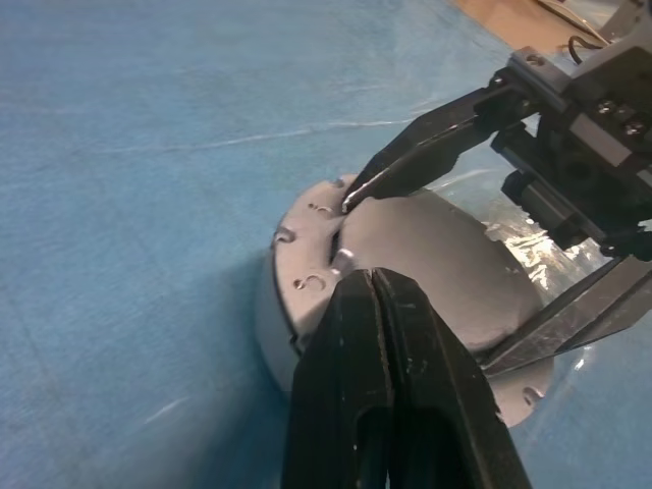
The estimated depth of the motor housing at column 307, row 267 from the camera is 4.5 in.
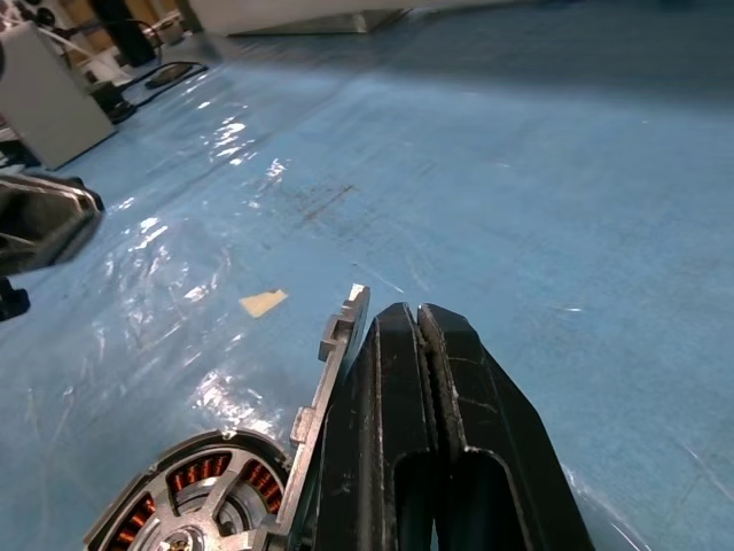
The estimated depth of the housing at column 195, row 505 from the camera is 6.2 in.
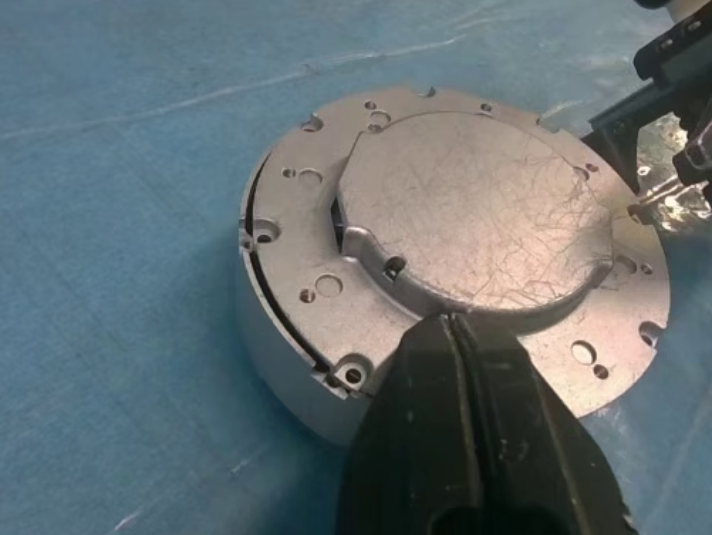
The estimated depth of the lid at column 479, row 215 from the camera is 4.5 in.
